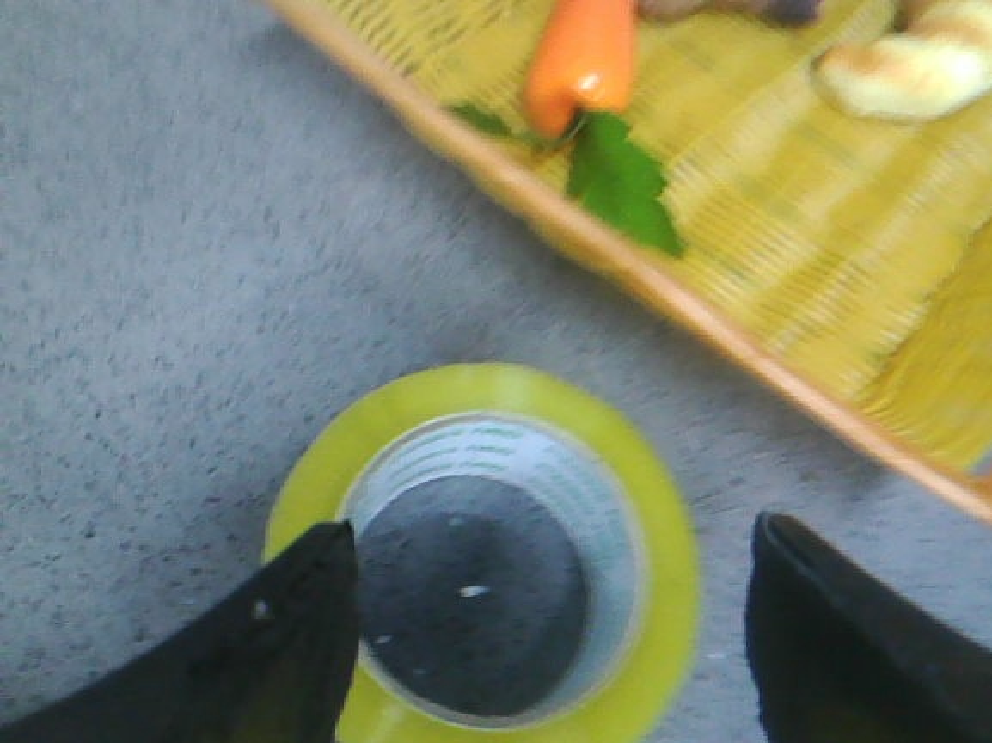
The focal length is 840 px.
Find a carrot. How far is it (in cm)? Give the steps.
Position in the image: (581, 69)
Edge pixels: (531, 66), (632, 70)
Span in pixels = √((632 − 531)² + (70 − 66)²) = 101 px
Real span ≈ 3.8 cm
Depth = focal length × real span ÷ span in pixels = 840 × 3.8 ÷ 101 = 31.6 cm
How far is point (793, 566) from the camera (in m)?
0.099
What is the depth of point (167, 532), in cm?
25.0
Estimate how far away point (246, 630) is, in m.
0.080
